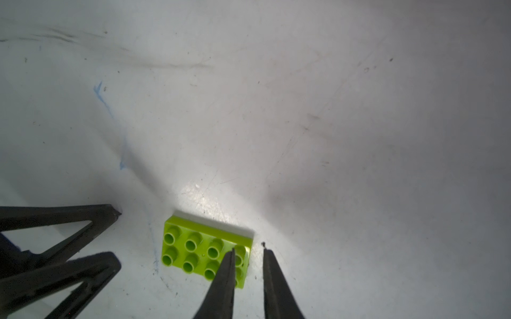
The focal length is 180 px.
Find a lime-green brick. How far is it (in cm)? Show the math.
Pixel: (197, 245)
Endpoints: (163, 239), (248, 264)
Apparent span = sqrt((248 - 163)^2 + (264 - 239)^2) = 89 px
True span: about 6.1 cm
Distance = focal length * true span / apparent span = 180 * 6.1 / 89 = 12.3 cm
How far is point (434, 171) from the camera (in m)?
0.103
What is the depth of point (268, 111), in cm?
11.3
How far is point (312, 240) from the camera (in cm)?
12.0
